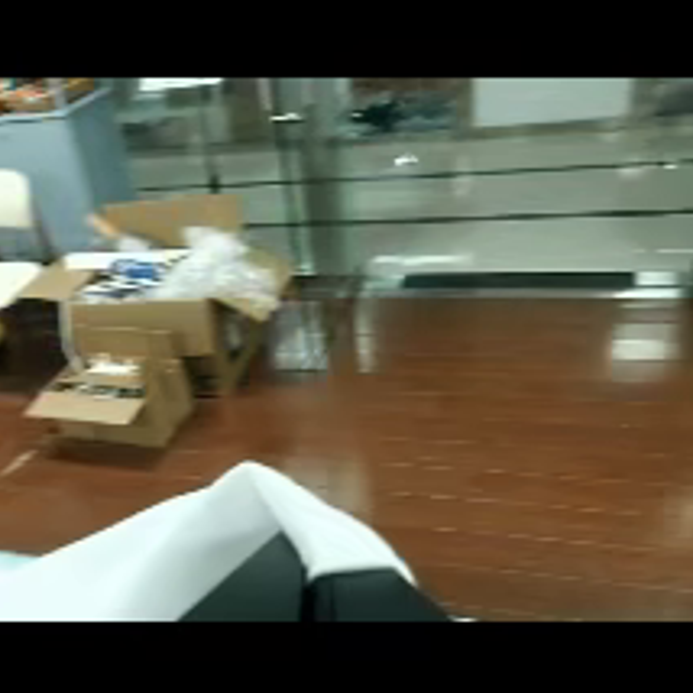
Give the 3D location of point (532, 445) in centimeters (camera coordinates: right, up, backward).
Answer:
(26.7, -14.3, -107.8)

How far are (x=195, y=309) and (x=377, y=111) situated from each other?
55.8 cm

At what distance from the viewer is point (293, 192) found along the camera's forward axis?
154.9 cm

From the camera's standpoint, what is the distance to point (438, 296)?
1.511 m

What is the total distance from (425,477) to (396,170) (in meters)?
0.730

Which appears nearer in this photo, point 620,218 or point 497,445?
point 497,445

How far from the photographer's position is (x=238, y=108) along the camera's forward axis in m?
1.457

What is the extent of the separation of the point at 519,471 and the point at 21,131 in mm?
1083

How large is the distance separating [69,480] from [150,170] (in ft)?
2.356

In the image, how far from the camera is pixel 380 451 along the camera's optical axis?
3.592 ft

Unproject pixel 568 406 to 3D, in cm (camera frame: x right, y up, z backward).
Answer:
(33.9, -9.2, -115.3)

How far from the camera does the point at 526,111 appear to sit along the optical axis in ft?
4.716

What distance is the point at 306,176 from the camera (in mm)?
1531

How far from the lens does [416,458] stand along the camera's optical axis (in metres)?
1.076

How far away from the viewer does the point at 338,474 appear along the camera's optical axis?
1059 millimetres

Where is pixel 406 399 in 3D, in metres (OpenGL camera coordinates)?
(0.097, -0.087, -1.203)

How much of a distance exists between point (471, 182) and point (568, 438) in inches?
25.17

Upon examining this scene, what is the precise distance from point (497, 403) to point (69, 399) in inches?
27.46

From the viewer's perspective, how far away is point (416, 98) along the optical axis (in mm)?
1451

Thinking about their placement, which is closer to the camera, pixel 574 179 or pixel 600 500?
pixel 600 500
